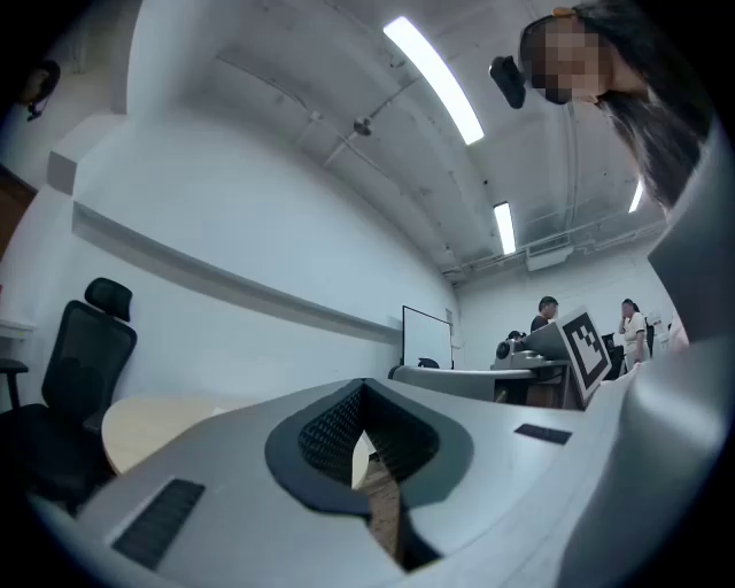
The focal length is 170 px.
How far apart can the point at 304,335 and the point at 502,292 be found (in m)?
4.03

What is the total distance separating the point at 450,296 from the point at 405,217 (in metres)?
2.14

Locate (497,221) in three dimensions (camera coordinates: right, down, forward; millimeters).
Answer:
(1783, -983, 1944)

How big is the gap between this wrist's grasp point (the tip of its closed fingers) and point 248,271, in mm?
1164

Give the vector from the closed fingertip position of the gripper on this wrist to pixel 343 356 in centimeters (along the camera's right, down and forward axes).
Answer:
(-22.1, 52.5, 139.1)

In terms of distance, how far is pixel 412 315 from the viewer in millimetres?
1907

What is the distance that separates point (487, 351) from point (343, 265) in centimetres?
341.8

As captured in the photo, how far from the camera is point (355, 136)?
138.6 centimetres

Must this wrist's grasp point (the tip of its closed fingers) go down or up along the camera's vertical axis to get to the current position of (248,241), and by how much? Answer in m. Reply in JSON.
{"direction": "up", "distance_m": 0.397}

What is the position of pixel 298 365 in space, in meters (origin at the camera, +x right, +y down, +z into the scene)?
(-0.520, 0.548, 1.189)

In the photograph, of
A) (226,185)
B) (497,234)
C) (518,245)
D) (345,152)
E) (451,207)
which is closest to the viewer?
(226,185)

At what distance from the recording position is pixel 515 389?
0.276ft

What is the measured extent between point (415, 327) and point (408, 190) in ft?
6.10

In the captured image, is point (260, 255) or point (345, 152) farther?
point (345, 152)

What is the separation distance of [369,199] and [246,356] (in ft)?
7.53

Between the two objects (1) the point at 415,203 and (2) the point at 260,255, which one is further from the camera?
(1) the point at 415,203

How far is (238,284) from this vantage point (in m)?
1.03

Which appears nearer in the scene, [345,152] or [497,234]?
[345,152]

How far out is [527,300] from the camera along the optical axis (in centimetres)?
287.2

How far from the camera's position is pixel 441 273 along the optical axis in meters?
3.60

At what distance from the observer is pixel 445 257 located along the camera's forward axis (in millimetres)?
3220

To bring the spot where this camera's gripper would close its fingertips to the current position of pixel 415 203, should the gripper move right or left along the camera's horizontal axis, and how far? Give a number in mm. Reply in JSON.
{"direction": "right", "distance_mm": 642}

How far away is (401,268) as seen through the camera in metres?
2.37

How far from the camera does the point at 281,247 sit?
3.889ft

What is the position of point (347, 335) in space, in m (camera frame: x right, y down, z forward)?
(-0.190, 0.408, 1.594)

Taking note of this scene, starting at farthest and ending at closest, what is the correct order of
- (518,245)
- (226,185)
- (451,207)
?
(518,245)
(451,207)
(226,185)

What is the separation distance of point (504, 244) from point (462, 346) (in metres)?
2.27
